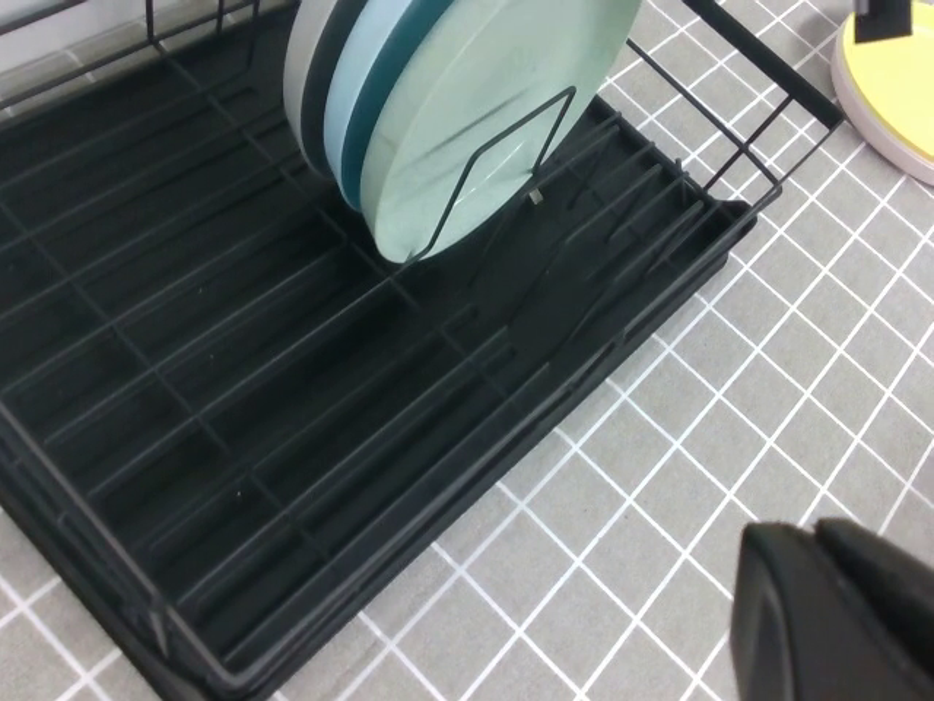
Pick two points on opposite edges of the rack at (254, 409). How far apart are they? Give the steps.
Real span: about 32.0 cm
Edges: (146, 28), (536, 441)
Apparent span = sqrt((536 - 146)^2 + (441 - 28)^2) = 568 px
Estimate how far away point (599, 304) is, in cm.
51.7
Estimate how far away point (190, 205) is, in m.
0.477
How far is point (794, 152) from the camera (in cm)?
65.9
